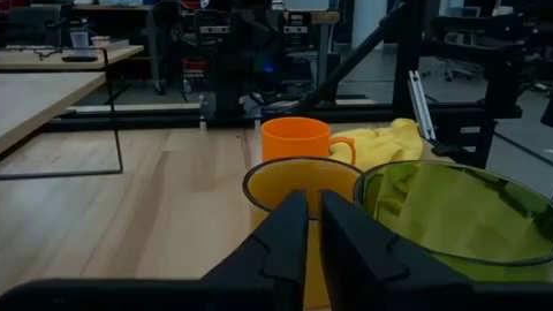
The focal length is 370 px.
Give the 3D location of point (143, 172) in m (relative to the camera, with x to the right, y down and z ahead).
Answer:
(-0.202, 0.025, 0.572)

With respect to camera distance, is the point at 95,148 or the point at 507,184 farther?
the point at 95,148

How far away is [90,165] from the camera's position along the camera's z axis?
0.59 meters

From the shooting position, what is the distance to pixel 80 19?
2270mm

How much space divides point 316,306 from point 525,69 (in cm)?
74.3

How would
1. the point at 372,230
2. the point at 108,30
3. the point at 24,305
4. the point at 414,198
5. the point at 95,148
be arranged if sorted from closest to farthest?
the point at 24,305 < the point at 372,230 < the point at 414,198 < the point at 95,148 < the point at 108,30

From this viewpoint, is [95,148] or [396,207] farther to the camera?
[95,148]

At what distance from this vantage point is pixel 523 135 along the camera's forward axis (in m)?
3.17

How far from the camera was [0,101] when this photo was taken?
366 millimetres

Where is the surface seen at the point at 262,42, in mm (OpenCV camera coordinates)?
(-21, -166, 540)

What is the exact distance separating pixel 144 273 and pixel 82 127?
491 millimetres

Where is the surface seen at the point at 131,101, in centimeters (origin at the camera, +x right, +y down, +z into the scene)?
(-131.6, -49.0, 341.4)

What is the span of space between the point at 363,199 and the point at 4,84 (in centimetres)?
46.1

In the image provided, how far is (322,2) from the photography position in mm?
2322

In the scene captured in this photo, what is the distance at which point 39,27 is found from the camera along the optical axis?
2.18 meters

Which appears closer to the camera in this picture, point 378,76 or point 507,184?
point 507,184

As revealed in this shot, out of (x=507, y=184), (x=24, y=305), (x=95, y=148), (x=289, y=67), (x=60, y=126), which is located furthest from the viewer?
(x=289, y=67)

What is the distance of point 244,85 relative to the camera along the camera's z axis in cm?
73.6

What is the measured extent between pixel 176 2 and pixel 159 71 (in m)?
0.68

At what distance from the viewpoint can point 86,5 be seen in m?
3.45

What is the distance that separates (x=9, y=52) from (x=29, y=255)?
7.074 ft

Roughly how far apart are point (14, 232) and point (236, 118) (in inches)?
16.77

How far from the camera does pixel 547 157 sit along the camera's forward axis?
2750mm
